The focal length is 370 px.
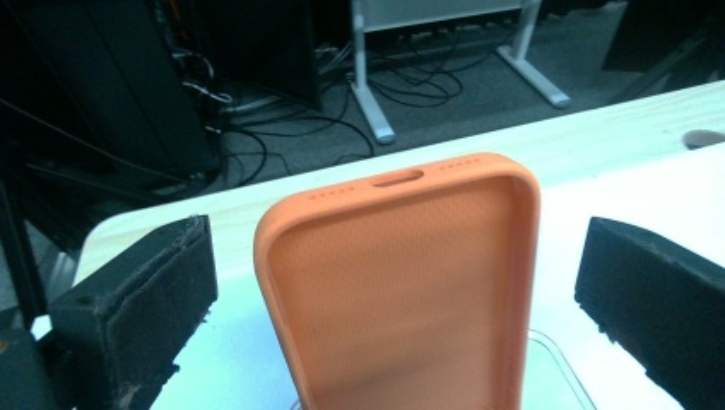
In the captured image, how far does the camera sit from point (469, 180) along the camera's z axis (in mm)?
90

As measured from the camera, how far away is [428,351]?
118 millimetres

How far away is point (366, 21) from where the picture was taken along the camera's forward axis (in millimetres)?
1384

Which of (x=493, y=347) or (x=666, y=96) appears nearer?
(x=493, y=347)

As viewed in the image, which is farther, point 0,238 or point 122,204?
point 122,204

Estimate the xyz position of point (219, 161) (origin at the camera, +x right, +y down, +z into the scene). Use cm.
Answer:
(-47.7, -14.7, 123.8)

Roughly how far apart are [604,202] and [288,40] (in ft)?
3.62

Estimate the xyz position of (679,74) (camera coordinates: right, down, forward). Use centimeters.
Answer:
(109.5, -45.3, 127.2)

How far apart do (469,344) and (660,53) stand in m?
1.65

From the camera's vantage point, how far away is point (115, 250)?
288 millimetres

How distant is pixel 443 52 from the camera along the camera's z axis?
1787mm

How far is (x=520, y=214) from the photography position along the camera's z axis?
3.84 inches

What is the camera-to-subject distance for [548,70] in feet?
5.42

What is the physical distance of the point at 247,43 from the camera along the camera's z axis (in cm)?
124.2

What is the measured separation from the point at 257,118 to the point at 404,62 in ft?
2.43

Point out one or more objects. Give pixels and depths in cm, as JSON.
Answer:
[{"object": "orange phone case", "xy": [402, 282], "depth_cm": 10.3}]

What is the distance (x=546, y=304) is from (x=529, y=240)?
145 mm

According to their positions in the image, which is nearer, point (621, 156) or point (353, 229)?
point (353, 229)
